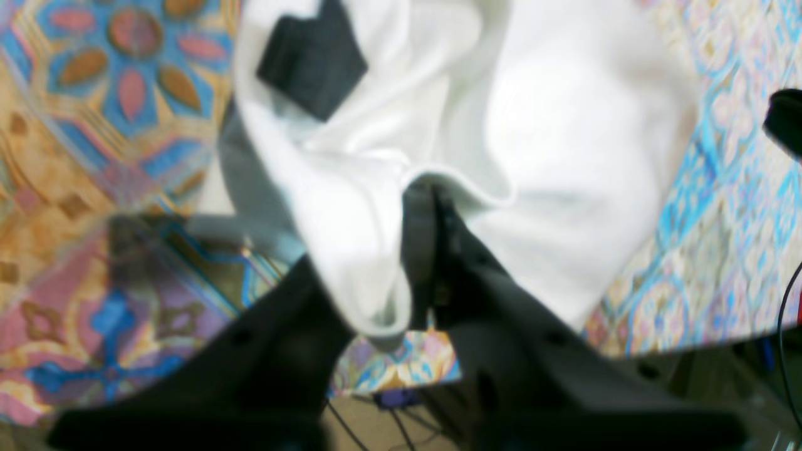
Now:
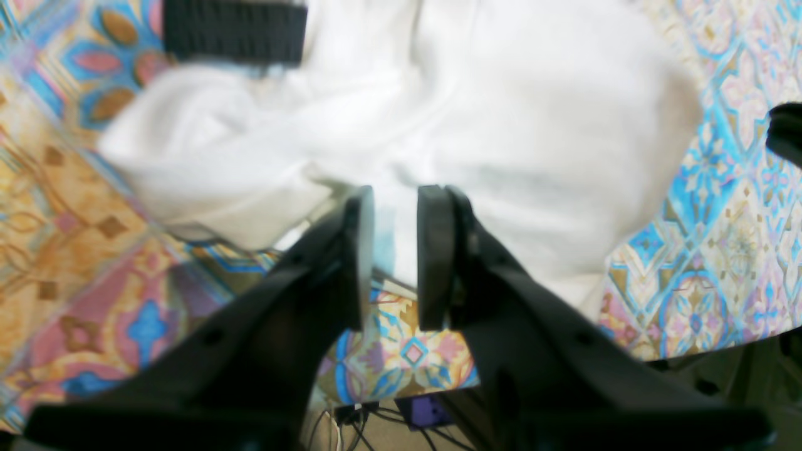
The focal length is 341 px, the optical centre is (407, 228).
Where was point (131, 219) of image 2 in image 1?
[95, 198]
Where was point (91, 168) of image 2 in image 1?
[54, 138]
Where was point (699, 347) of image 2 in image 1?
[660, 348]
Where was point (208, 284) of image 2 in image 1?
[184, 274]
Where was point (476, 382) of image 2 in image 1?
[457, 378]
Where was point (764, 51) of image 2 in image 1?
[758, 71]
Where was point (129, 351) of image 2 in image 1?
[92, 342]
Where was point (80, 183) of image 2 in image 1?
[42, 155]
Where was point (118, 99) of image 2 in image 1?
[88, 62]
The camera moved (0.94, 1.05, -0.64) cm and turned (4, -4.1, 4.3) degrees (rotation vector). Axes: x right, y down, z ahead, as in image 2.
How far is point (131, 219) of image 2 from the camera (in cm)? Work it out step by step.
Same point in image 1: (95, 198)
Lens distortion: small
Corrected for the turn = (95, 198) rotated by (-4, 4.1, -4.3) degrees = (137, 244)
Parallax in y = 244 − 219 = 25 px
Pixels from centre = 244 − 228 = 16 px
Depth = (focal length × move down − pixels from centre × move ahead) ÷ parallax = (341 × 1.05 − 16 × (-0.64)) ÷ 25 = (358.05 − (-10.24)) ÷ 25 = 368.29 ÷ 25 = 14.7 cm
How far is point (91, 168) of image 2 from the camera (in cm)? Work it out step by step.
Same point in image 1: (54, 138)
Lens distortion: small
Corrected for the turn = (54, 138) rotated by (-4, 4.1, -4.3) degrees = (101, 192)
Parallax in y = 192 − 168 = 24 px
Pixels from centre = 192 − 228 = -36 px
Depth = (focal length × move down − pixels from centre × move ahead) ÷ parallax = (341 × 1.05 − (-36) × (-0.64)) ÷ 24 = (358.05 − 23.04) ÷ 24 = 335.01 ÷ 24 = 14.0 cm
